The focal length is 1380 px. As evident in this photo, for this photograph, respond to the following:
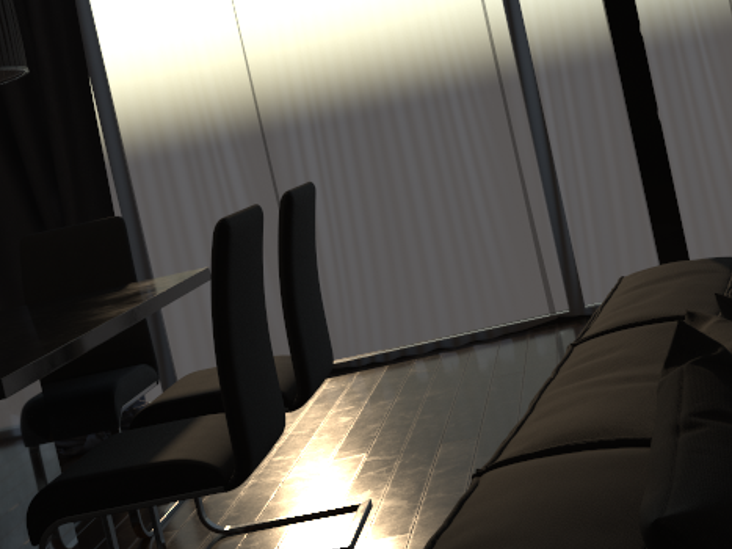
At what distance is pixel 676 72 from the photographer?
609 cm

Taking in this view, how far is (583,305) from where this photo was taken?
6268 millimetres

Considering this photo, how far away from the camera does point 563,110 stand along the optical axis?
6.14m

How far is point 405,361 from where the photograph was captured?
627 centimetres

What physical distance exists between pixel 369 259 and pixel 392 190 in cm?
33

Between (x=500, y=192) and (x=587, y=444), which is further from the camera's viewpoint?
(x=500, y=192)

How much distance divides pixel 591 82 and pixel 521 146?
0.43m

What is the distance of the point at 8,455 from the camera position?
3.82 m

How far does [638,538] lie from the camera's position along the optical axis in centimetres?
132

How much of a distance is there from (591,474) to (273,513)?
287 cm

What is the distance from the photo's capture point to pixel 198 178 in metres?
6.27

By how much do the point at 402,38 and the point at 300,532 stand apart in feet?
9.24

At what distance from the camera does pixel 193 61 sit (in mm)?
6186

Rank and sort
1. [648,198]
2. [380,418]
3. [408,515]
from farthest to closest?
1. [380,418]
2. [408,515]
3. [648,198]

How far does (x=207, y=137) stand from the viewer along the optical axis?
627cm

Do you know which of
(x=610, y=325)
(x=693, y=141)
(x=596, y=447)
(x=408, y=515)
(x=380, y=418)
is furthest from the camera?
(x=693, y=141)

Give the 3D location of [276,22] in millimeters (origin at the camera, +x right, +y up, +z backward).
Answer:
(-394, 1118, -6105)

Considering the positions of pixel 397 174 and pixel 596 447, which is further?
pixel 397 174

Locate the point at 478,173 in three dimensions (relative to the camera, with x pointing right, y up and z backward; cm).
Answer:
(51, 45, -616)

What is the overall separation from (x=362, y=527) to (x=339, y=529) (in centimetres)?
8

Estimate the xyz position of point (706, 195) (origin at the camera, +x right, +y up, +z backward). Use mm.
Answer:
(1543, 357, -6151)

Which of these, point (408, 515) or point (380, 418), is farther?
point (380, 418)

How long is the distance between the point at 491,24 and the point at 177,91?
144cm
